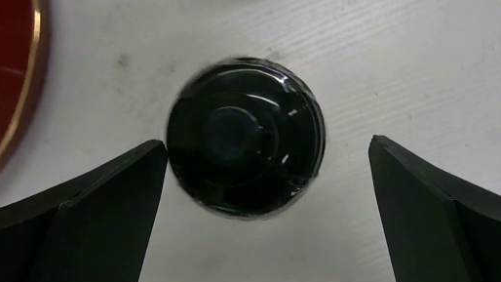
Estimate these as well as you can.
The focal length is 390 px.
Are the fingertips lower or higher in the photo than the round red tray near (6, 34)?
lower

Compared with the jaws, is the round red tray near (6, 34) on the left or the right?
left

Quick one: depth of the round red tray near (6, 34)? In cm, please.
about 24.7 cm

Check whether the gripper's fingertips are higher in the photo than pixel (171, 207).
yes

